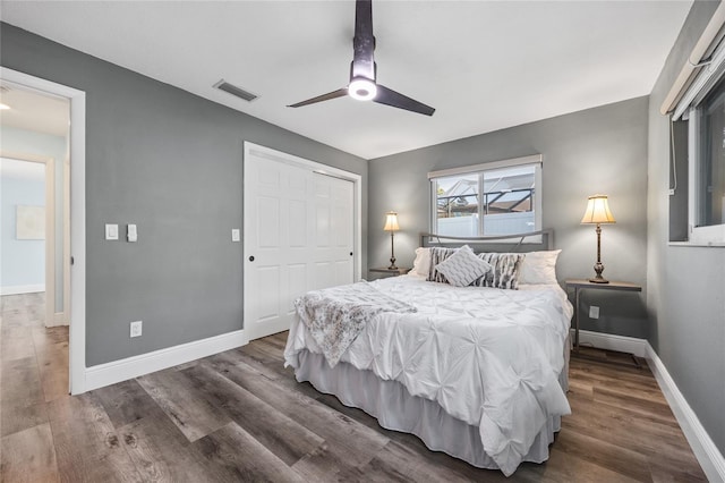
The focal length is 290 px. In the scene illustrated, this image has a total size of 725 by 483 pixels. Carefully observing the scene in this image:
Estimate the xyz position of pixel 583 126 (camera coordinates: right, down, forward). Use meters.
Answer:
(2.39, -1.24, 3.17)

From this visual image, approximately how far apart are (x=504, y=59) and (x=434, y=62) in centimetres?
54

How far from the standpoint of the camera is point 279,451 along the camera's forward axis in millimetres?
1579

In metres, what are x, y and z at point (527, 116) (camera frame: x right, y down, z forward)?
(1.86, -1.41, 3.32)

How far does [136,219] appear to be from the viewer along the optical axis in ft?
8.21

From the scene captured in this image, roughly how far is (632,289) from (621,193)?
102 centimetres

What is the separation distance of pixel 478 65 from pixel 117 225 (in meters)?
3.21

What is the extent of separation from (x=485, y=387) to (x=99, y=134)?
3.19m

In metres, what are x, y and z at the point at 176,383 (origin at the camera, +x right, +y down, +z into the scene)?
(-1.48, 1.13, 2.34)

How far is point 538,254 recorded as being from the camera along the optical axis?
3.09 meters

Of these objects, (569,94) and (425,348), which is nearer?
(425,348)

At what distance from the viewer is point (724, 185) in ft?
5.18

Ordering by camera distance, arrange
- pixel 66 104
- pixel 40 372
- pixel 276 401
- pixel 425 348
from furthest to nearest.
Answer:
pixel 66 104, pixel 40 372, pixel 276 401, pixel 425 348

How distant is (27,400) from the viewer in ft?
6.77

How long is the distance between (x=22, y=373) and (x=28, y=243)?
619 centimetres

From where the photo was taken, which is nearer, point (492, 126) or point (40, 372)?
point (40, 372)

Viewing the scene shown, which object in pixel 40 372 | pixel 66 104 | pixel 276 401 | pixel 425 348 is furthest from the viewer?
pixel 66 104

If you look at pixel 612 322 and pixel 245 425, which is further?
pixel 612 322

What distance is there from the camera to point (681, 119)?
6.82 feet

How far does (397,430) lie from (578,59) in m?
2.99

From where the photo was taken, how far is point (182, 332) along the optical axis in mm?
2779

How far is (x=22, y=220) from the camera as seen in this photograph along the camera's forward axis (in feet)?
20.9

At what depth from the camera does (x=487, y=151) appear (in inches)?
149
